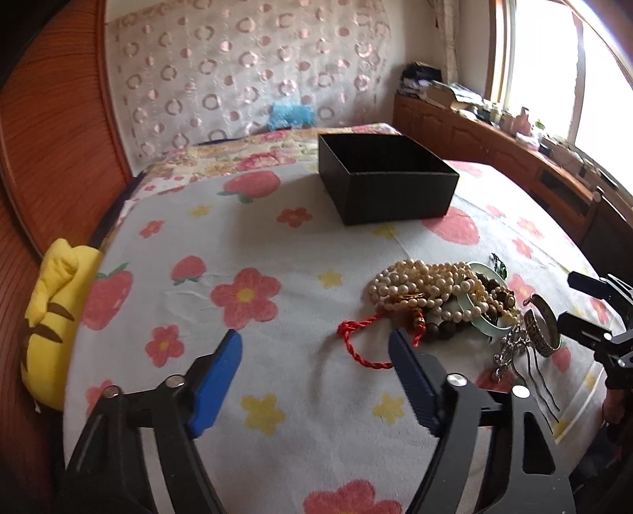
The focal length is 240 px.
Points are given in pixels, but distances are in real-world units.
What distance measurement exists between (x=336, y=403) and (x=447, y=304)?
0.10m

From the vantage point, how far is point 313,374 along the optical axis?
0.14 meters

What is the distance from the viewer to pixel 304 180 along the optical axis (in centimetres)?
30.1

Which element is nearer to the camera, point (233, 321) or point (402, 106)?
point (233, 321)

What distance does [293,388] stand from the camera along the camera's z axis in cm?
13.4

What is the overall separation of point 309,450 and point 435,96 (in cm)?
207.5

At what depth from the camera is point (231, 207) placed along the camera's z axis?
26.3 centimetres

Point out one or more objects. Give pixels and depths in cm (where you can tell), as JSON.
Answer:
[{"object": "silver hair comb", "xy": [529, 370]}, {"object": "red cord bracelet", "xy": [358, 340]}, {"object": "pearl necklace", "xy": [423, 283]}, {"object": "yellow plush toy", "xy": [52, 316]}, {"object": "open black box", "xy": [386, 184], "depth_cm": 20.5}]

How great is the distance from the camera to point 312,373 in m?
0.14

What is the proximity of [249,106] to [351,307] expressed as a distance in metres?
2.04

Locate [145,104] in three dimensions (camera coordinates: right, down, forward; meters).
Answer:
(-1.375, -1.329, 1.251)

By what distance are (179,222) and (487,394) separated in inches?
11.89

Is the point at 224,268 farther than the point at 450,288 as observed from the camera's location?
Yes

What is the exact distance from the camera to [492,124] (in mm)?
1151

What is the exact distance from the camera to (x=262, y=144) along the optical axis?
1154 mm

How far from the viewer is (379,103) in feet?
5.86

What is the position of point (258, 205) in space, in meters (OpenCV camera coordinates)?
(-0.065, -0.072, 0.264)

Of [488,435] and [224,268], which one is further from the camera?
[224,268]
